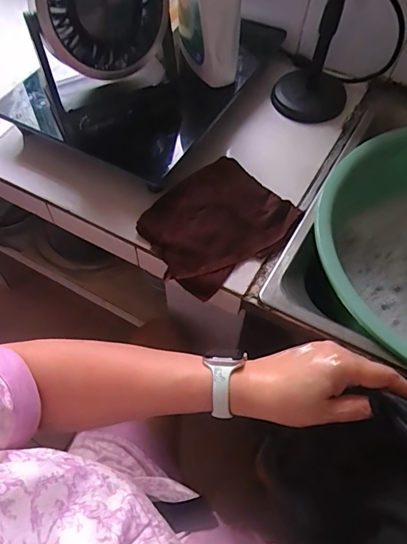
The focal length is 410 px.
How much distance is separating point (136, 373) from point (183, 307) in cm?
34.9

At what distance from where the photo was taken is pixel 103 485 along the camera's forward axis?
29.0cm

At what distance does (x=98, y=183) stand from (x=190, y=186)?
5.51 inches

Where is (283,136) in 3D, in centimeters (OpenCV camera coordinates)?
(11.3, -19.6, 63.7)

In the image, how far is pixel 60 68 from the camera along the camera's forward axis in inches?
25.52

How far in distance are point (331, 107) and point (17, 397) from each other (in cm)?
59.9

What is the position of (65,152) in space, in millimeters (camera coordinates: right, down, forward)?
(-197, -166, 576)

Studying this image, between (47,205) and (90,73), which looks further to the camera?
(47,205)

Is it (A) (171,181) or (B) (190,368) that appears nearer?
(B) (190,368)

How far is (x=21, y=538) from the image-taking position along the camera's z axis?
220mm

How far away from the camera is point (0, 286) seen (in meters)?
1.508

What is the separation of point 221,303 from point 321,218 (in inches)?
6.57

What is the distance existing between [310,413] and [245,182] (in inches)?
12.19

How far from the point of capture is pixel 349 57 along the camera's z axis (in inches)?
29.72

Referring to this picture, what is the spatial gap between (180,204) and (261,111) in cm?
23.3

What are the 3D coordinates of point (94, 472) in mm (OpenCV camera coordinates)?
(-82, 149, 293)

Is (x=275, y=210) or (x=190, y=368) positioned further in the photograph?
(x=275, y=210)

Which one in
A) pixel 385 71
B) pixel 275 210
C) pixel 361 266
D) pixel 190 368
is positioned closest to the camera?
pixel 190 368

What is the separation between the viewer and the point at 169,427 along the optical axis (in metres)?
0.707

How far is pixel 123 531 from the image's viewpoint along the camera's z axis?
0.262 m

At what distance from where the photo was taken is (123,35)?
0.499 m

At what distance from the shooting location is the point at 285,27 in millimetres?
691

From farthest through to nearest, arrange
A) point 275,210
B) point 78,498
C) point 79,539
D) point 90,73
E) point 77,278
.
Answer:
1. point 77,278
2. point 275,210
3. point 90,73
4. point 78,498
5. point 79,539
